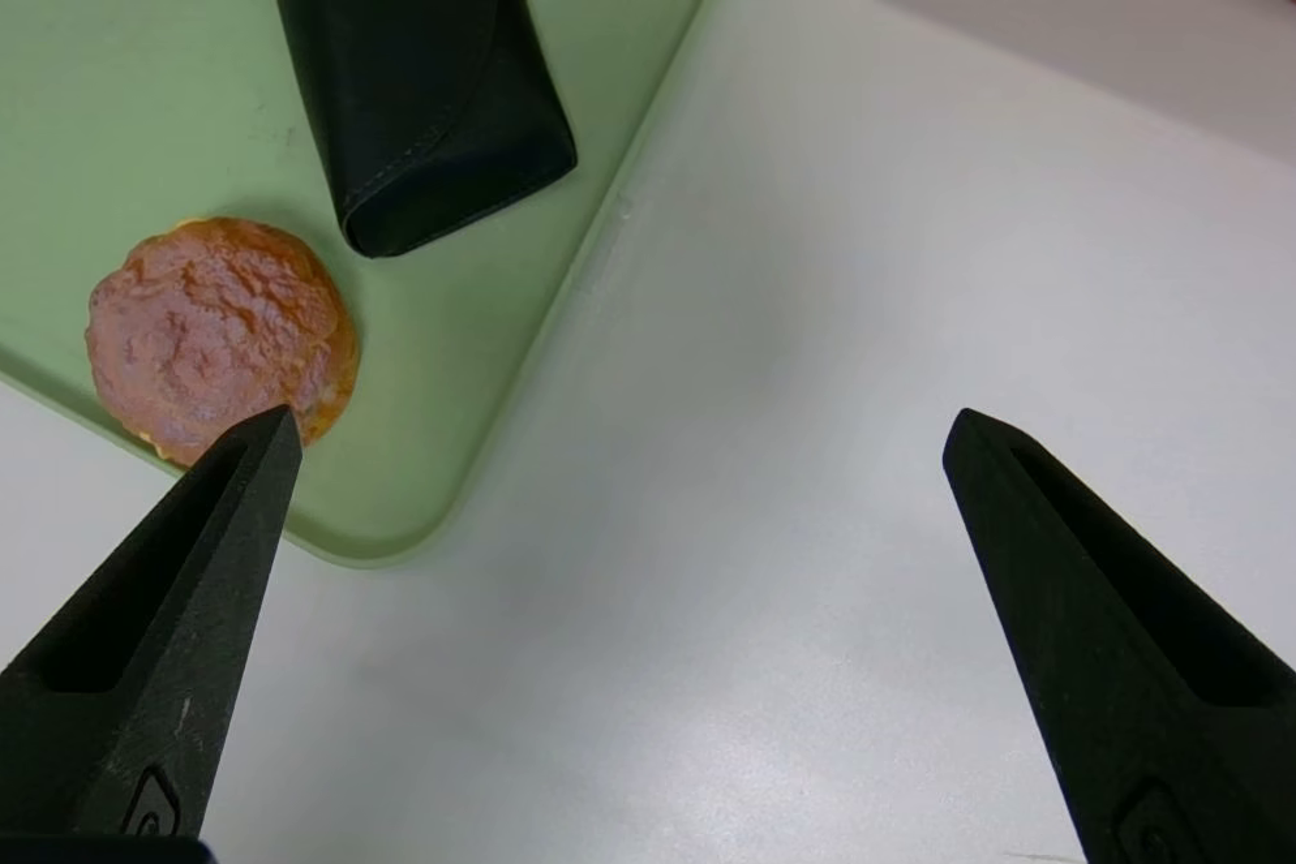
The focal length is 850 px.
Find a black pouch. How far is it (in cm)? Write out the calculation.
Position in the image: (438, 121)
Edges: (313, 135), (545, 66)
Span in pixels = sqrt((545 - 313)**2 + (135 - 66)**2) = 242 px
Real span ~ 7.0 cm
Depth = focal length * real span / span in pixels = 850 * 7.0 / 242 = 24.6 cm
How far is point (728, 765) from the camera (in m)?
0.256
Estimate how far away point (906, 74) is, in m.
0.251
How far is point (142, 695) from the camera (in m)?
0.069
